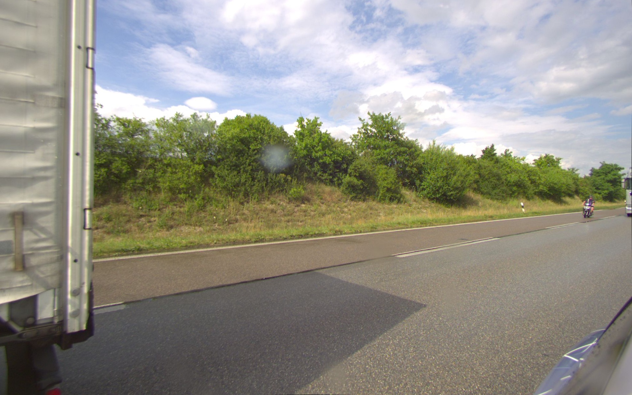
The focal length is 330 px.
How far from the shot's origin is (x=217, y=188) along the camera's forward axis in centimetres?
1756

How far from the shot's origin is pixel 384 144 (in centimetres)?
2874

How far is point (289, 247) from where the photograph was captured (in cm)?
912

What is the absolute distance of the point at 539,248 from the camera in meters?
9.18

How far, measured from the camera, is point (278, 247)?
353 inches

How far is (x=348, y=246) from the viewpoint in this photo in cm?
912

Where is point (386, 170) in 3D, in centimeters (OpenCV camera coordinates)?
(598, -179, 2604)

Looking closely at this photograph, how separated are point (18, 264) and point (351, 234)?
8.94 m

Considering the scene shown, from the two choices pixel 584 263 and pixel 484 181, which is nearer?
pixel 584 263

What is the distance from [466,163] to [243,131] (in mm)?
22772

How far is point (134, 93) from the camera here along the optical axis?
159cm

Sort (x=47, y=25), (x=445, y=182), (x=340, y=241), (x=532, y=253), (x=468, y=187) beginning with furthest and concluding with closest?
(x=468, y=187) > (x=445, y=182) > (x=340, y=241) > (x=532, y=253) > (x=47, y=25)

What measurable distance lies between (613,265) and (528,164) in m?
49.6

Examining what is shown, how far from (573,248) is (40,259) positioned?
44.2 ft

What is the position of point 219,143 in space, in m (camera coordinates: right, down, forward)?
(-5.06, -2.64, 17.97)

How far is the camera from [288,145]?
69.7 ft

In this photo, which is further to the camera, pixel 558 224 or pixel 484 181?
pixel 484 181

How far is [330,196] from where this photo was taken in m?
21.9

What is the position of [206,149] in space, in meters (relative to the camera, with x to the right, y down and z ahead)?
(-5.82, -2.35, 18.07)

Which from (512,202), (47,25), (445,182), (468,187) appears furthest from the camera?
(512,202)

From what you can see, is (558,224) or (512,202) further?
(512,202)

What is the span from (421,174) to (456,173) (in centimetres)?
330

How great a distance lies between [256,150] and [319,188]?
5.14 meters
